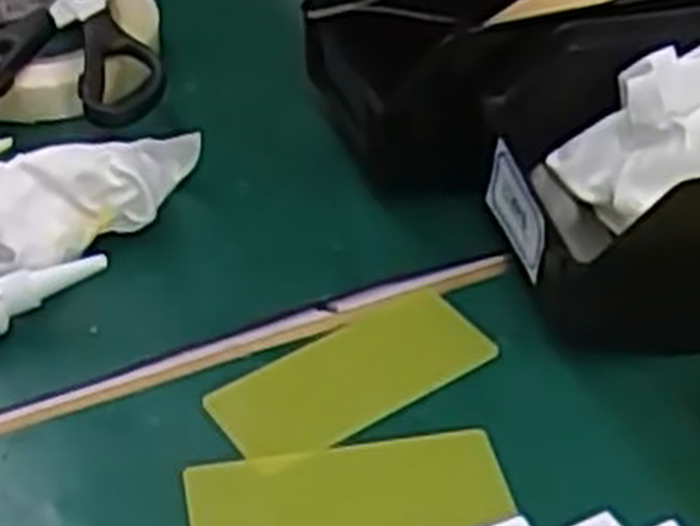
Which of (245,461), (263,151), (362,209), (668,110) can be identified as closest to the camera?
(245,461)

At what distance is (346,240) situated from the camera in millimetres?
479

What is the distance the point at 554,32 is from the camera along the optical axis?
448 mm

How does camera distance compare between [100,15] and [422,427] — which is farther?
[100,15]

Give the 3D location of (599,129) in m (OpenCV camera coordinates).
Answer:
(0.093, -0.050, 0.461)

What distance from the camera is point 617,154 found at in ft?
1.490

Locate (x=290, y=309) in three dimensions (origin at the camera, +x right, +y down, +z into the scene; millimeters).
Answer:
(-22, 17, 445)

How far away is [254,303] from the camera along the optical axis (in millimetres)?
451

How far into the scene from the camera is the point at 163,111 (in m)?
0.564

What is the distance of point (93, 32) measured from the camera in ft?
1.948

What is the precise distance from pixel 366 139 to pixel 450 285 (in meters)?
0.083

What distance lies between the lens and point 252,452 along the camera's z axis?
0.389 meters

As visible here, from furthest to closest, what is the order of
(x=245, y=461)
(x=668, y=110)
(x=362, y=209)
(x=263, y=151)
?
(x=263, y=151), (x=362, y=209), (x=668, y=110), (x=245, y=461)

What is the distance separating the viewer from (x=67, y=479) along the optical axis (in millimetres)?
382

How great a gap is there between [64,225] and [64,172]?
0.021 meters

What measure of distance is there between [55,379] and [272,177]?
0.509 ft

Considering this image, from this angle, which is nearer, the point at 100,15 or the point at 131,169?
the point at 131,169

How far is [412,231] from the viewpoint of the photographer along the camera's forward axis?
18.93 inches

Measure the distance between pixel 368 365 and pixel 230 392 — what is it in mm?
49

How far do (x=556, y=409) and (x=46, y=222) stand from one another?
0.202 metres

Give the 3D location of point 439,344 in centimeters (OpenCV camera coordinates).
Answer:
(3.1, 2.9, 43.1)

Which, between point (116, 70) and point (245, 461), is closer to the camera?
point (245, 461)
